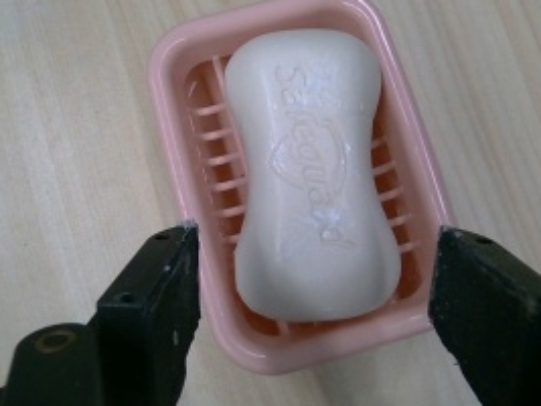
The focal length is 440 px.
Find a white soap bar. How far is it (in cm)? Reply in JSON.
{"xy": [311, 171], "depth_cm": 12.9}
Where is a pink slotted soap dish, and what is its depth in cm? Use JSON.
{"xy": [179, 110], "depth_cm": 14.9}
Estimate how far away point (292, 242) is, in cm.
12.7
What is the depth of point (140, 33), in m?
0.184
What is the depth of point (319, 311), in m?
0.131
